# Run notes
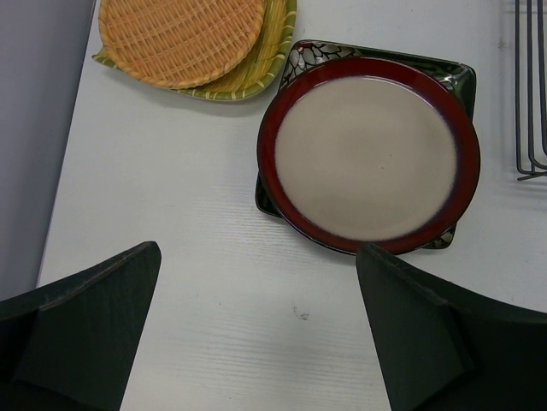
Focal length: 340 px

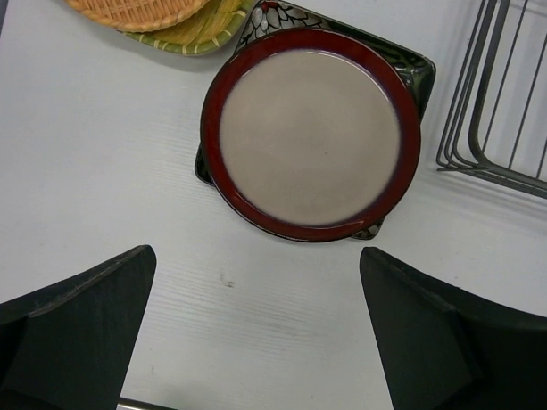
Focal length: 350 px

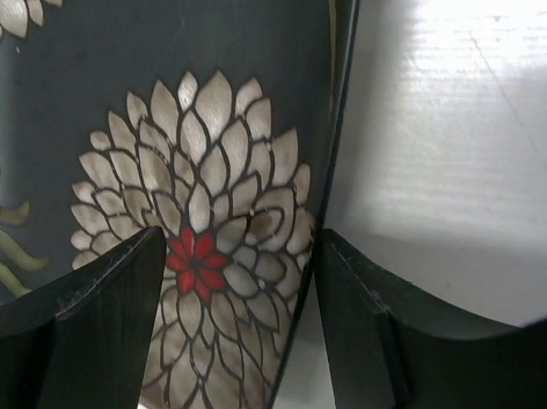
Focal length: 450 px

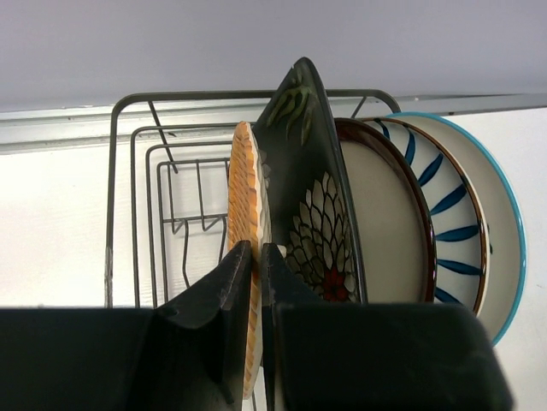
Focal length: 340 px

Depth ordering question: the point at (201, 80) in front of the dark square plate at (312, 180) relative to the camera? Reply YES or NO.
NO
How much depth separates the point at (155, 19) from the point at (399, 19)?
Roughly 4.7 cm.
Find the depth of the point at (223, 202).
Depth: 36.7 cm.
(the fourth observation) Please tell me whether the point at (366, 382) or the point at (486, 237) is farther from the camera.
The point at (486, 237) sits farther back.
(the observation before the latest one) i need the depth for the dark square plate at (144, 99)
15.5 cm, roughly.
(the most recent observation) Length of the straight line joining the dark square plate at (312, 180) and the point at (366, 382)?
They're about 19.4 cm apart.
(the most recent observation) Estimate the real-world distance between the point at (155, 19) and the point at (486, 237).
The distance is about 28.7 cm.
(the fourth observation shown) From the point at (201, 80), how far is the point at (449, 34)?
~26.9 cm
